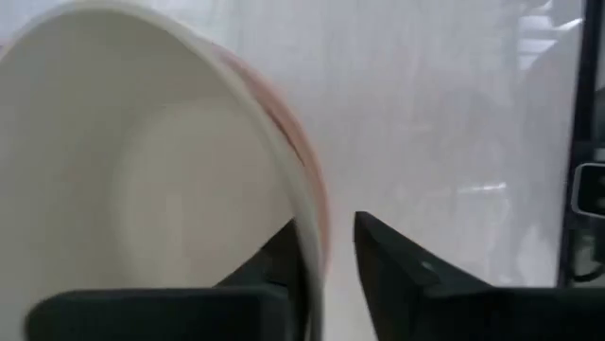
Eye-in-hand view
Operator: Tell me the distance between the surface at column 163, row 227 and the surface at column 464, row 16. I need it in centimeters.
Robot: Approx. 25.0cm.
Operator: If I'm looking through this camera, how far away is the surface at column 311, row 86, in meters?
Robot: Approx. 0.221m.
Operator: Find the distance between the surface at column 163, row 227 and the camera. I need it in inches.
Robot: Approx. 6.2in.
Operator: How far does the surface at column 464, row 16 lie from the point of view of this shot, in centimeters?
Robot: Approx. 22.5cm.
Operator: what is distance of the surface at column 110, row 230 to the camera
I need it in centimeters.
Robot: Approx. 15.4cm.
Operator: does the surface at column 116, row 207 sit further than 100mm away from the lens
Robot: Yes.
